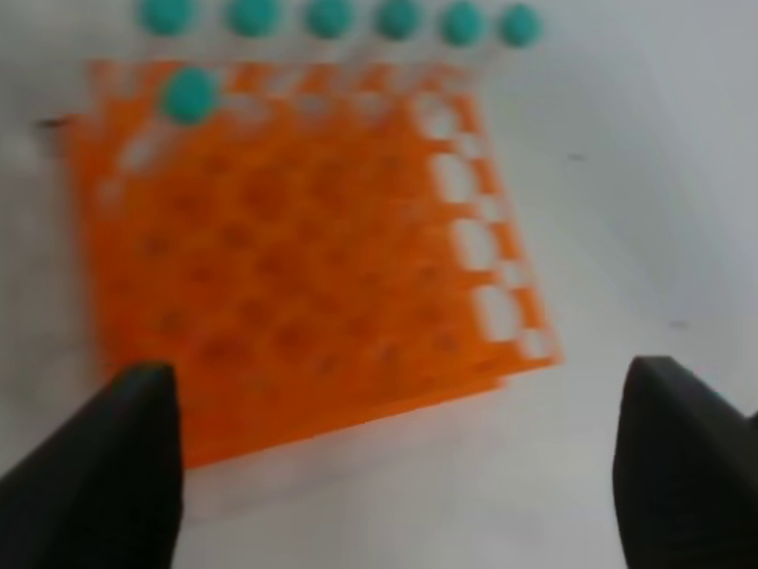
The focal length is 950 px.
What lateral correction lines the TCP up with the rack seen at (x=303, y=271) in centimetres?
left 3.4 centimetres

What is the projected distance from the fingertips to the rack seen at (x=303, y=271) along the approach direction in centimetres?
28.8 centimetres

